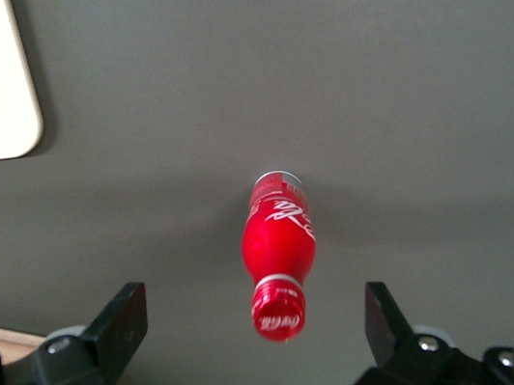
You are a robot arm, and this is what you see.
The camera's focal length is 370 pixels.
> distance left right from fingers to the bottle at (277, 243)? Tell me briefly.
For the bottle at (277, 243): 1.1 cm right.
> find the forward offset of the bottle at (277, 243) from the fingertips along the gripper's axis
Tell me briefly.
Around 5.9 cm to go.
